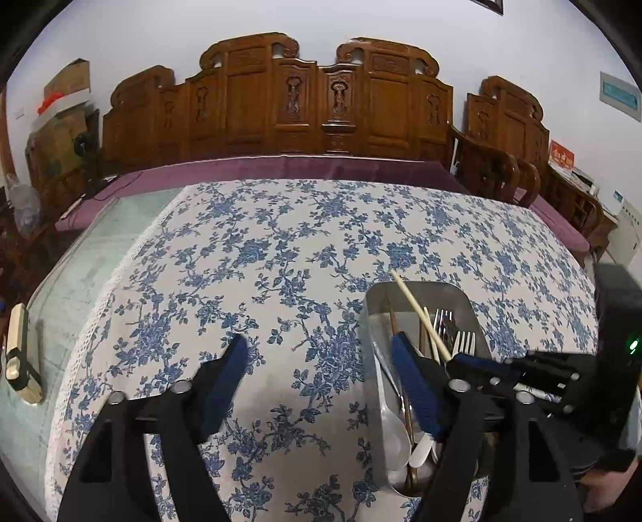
What depth does the camera see the point at [285, 127] at? Round it.
103 cm.
distance from camera to the point at [186, 200]? Round it.
50 cm.
How far from the camera would you say the floral tablecloth at pixel [281, 257] is? Round it.
36 cm.
Work out how far the point at [370, 157] is from the camera's viewpoint. Round it.
105 cm.
At what distance from the camera does the point at [305, 337] appear? Round it.
26 cm.
Which is at a greater distance from the camera, the point at [359, 137] or the point at [350, 254]?
The point at [359, 137].
Estimate the camera's range to the point at [373, 294]. Round it.
26 cm.
